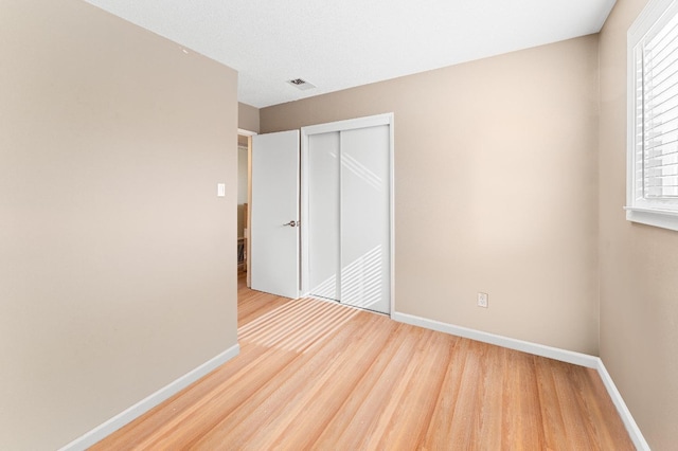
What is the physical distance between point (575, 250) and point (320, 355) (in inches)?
83.3

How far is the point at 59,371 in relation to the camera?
1471 millimetres

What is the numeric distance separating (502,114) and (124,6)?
2713 mm

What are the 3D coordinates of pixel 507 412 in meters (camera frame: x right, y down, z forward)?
(0.99, 1.10, 1.75)

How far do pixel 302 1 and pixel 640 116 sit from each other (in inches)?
76.2

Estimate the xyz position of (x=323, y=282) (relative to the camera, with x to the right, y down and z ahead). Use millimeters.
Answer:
(-189, 698, 3678)

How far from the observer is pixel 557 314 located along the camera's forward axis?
232 cm

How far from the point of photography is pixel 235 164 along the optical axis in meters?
2.44

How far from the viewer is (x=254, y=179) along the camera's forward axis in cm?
391

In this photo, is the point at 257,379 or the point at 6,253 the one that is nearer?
the point at 6,253

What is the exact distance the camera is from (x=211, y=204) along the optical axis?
2.27 m

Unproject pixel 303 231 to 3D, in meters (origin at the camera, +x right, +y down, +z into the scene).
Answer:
(-0.44, 0.07, 3.68)

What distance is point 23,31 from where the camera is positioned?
1.35 meters

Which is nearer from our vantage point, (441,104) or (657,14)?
(657,14)

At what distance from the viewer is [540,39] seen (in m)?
2.21

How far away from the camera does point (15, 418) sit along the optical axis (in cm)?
133

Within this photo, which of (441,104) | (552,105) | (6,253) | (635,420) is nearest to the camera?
(6,253)

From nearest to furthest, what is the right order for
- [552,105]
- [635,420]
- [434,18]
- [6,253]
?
[6,253] < [635,420] < [434,18] < [552,105]

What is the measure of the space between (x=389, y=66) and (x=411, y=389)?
2.58 metres

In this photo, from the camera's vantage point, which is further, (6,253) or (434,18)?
(434,18)

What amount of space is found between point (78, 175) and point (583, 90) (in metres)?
3.26

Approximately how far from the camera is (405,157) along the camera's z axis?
2.94 metres

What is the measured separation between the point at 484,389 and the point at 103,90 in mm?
2908
